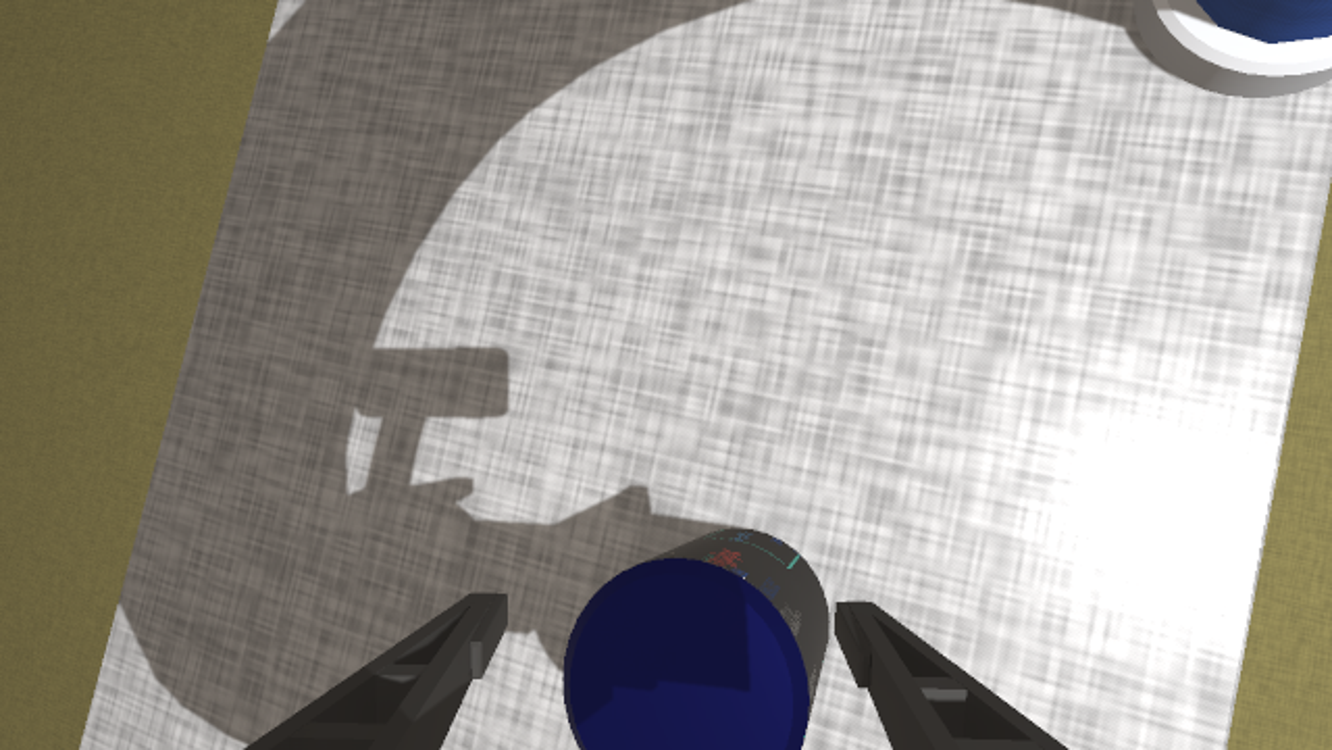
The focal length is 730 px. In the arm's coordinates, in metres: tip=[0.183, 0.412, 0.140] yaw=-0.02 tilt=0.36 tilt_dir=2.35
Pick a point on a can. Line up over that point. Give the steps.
Can: pixel (700, 651)
Spot straight below the gripper: (787, 525)
Offset right in the picture ~ -0.012 m
Offset up in the picture ~ -0.026 m
Picture right, in the arm's axes = (cos(yaw), sin(yaw)) = (cos(-0.02), sin(-0.02)) = (1.000, -0.020)
Picture up, in the arm's axes = (-sin(yaw), cos(yaw)) = (0.020, 1.000)
Move = offset right * picture right + offset up * picture up = -0.012 * (1.000, -0.020) + (-0.026) * (0.020, 1.000) = (-0.013, -0.026) m
Goal = tip + move = (0.183, 0.412) + (-0.013, -0.026) = (0.170, 0.386) m
Distance to move = sqrt((-0.013)**2 + (-0.026)**2) = 0.029 m
Lined up already (within 0.02 m)? 0.029 >= 0.02, so no
